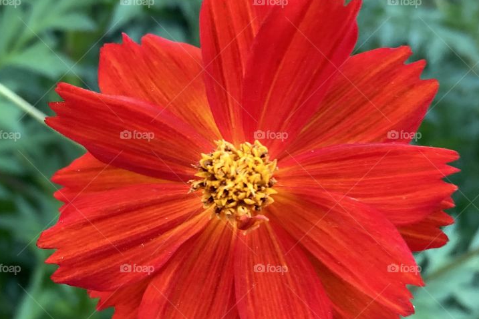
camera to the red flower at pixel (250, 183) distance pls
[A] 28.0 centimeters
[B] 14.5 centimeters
B

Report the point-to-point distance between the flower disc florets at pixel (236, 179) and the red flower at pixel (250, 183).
0.2 centimeters.

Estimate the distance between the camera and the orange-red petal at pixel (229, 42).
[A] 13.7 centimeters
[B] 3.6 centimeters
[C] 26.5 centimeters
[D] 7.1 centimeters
A

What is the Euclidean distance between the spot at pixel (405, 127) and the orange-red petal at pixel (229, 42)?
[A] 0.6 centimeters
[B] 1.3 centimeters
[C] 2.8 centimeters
C

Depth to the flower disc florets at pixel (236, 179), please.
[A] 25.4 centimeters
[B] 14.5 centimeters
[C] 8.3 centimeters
B

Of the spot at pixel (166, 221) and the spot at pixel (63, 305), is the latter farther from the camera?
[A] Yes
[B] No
A

